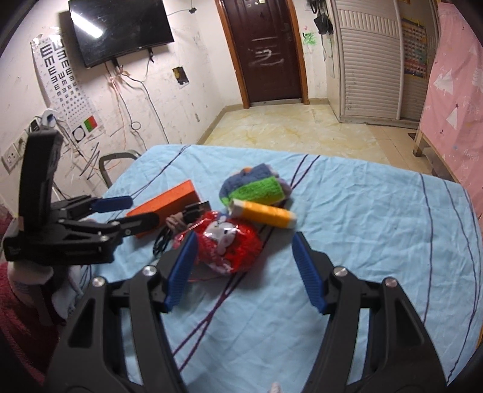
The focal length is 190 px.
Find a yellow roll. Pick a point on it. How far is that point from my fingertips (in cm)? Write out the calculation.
Where the fingertips would meet: pixel (246, 242), depth ≈ 12.9 cm
Yellow roll: pixel (260, 213), depth ≈ 14.6 cm
Ahead = object depth - fingertip depth = 14.6 - 12.9 = 1.7 cm
Right of the fingertips ≈ 1.1 cm
Down from the fingertips ≈ -1.9 cm
Straight-line distance = sqrt(ahead^2 + right^2 + down^2) = sqrt(1.7^2 + 1.1^2 + (-1.9)^2) = 2.8 cm
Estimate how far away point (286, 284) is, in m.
0.13
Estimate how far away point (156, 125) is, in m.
1.24
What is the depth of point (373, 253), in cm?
12.2
